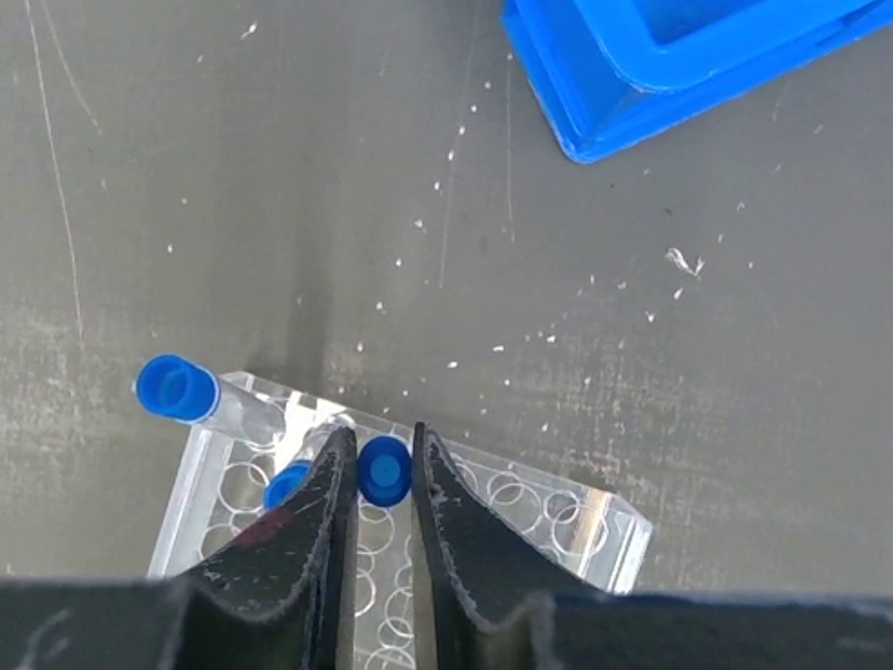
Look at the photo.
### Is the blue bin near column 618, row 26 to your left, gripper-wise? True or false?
False

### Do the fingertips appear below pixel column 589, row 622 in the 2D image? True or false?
False.

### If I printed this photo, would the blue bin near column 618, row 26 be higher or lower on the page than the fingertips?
In the photo, the blue bin near column 618, row 26 appears higher than the fingertips.

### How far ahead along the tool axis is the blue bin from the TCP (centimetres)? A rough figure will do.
Something like 7 centimetres.

